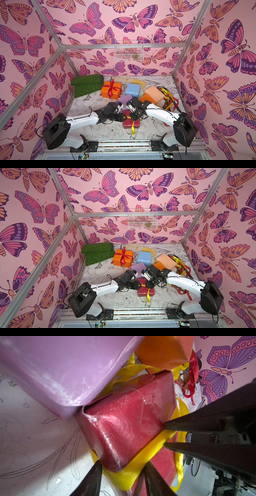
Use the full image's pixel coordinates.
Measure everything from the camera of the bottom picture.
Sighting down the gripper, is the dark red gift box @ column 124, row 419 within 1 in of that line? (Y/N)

N.

